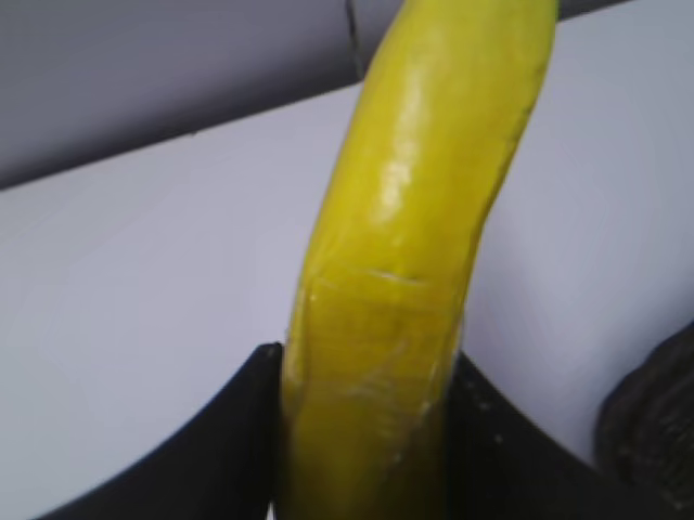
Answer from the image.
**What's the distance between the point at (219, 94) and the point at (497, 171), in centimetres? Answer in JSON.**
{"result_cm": 34.5}

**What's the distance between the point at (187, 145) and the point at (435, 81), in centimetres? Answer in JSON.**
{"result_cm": 34.0}

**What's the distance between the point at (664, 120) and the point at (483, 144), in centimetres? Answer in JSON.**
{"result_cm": 29.9}

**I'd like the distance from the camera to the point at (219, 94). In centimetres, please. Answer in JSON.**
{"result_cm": 39.6}

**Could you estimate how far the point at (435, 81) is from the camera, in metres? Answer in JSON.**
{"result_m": 0.085}

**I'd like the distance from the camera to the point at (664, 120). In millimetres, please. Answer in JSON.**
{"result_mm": 325}

